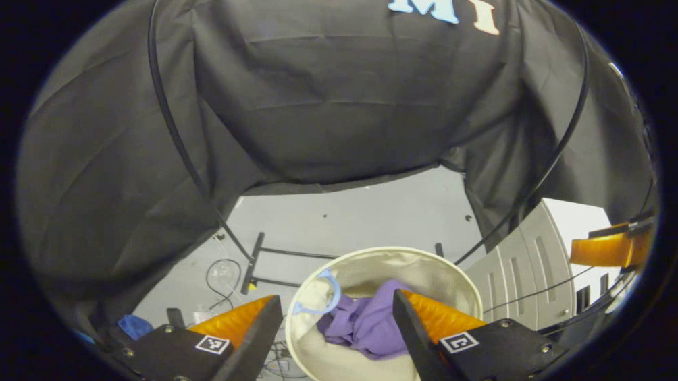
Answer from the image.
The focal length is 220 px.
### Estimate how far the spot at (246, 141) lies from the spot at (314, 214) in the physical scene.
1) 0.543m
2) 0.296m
1) 0.543m

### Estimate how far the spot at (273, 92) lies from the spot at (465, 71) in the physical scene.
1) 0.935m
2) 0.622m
1) 0.935m

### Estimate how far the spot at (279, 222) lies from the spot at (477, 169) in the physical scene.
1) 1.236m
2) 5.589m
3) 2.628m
1) 1.236m

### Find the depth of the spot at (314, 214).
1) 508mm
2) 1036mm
2) 1036mm

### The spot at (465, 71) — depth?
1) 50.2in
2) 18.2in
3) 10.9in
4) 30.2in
4) 30.2in

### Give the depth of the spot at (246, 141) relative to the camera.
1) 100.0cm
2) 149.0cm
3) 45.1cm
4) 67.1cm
1) 100.0cm

